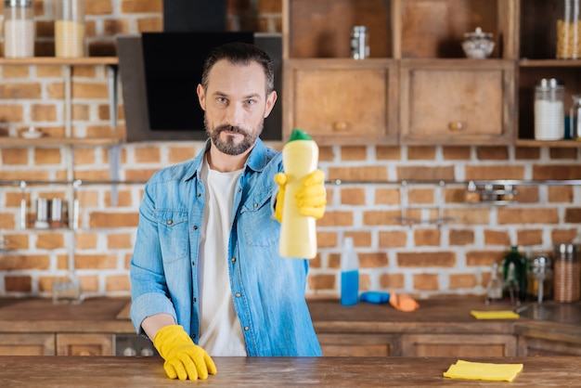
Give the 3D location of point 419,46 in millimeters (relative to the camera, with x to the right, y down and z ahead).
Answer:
(549, -629, 3383)

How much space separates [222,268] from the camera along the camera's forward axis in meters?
2.07

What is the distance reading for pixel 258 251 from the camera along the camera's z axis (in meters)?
2.03

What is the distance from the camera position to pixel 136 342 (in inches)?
115

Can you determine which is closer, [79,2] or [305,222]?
[305,222]

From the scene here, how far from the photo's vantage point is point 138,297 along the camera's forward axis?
80.9 inches

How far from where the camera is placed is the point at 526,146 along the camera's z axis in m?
3.35

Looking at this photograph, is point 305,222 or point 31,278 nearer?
point 305,222

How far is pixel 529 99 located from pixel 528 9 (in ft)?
1.26

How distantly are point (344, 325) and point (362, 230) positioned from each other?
625 mm

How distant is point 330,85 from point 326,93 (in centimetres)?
3

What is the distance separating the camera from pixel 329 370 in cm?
180

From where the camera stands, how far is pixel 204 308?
2070mm

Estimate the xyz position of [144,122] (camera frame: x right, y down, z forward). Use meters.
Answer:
(-0.61, -0.29, 3.28)

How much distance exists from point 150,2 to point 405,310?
1684 mm

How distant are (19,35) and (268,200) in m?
1.70

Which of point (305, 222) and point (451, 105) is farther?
point (451, 105)

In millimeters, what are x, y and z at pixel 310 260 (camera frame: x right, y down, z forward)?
(87, 288, 3434)

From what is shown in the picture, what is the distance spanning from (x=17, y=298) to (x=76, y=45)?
1122mm

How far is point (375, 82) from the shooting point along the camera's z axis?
3.16m

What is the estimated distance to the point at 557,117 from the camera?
10.4ft
